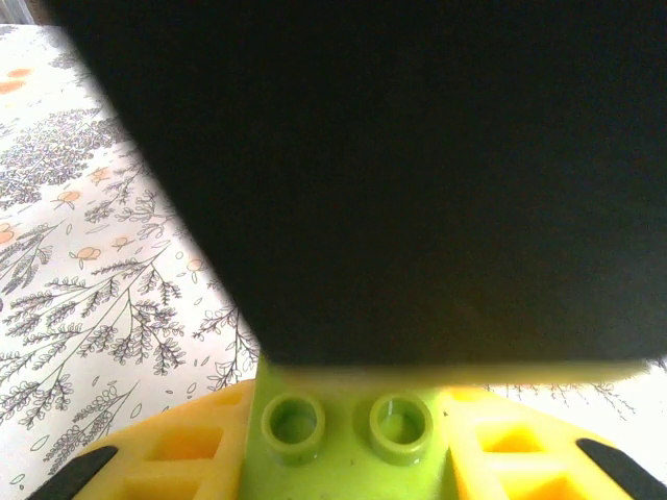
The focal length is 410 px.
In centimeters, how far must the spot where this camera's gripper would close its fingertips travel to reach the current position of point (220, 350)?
11.7

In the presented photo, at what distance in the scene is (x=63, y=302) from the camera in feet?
0.706

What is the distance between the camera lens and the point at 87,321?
0.207 meters

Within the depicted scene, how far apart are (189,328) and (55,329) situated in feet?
0.223

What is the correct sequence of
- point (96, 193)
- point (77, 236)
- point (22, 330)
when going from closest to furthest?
1. point (22, 330)
2. point (77, 236)
3. point (96, 193)

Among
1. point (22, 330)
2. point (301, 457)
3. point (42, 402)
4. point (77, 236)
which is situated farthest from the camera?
point (77, 236)

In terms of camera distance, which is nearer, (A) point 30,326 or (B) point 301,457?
(B) point 301,457

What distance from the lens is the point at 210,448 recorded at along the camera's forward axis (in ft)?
0.236

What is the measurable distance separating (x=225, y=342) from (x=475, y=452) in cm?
15.7

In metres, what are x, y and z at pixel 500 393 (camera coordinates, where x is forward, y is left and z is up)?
(0.177, -0.072, -0.063)

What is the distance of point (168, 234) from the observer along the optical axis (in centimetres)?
25.4

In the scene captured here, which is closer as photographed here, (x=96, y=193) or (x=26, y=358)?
(x=26, y=358)

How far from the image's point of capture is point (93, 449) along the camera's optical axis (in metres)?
0.062

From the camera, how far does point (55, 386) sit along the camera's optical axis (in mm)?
181

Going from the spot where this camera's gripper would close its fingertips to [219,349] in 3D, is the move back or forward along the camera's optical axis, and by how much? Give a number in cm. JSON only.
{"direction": "forward", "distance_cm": 10.1}

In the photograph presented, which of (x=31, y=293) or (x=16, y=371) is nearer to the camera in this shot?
(x=16, y=371)

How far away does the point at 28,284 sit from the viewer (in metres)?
0.224

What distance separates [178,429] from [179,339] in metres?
0.138

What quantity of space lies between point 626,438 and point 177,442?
0.178m

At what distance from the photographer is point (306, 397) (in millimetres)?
64

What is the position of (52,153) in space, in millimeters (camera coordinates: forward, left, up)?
(325, 230, 79)

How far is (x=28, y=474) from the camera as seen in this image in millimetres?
155

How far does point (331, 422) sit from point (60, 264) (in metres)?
0.237

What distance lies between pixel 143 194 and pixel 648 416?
1.027ft

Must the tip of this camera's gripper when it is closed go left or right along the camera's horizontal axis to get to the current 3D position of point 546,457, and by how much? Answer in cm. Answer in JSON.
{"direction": "right", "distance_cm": 2.9}

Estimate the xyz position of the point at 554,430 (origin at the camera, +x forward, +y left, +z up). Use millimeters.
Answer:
(66, -36, -30)

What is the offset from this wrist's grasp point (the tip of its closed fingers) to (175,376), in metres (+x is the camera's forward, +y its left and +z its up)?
(0.090, 0.075, -0.023)
